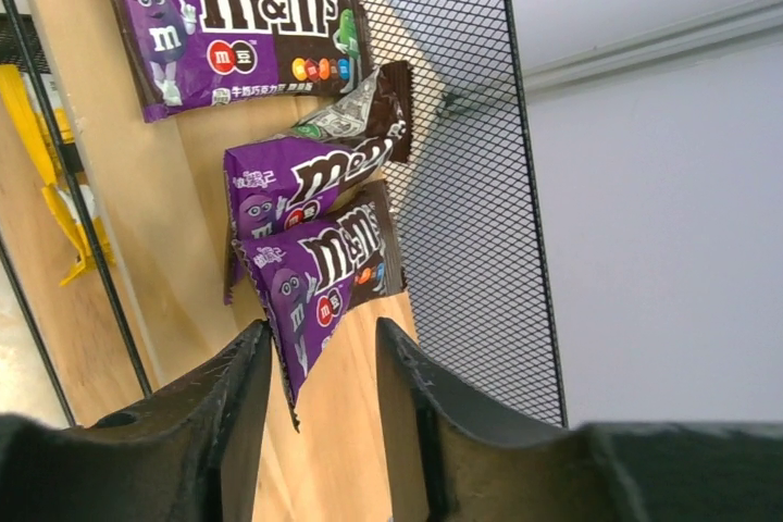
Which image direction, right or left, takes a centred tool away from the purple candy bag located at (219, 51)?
Right.
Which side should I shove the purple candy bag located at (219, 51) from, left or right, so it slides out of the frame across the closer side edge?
Right.
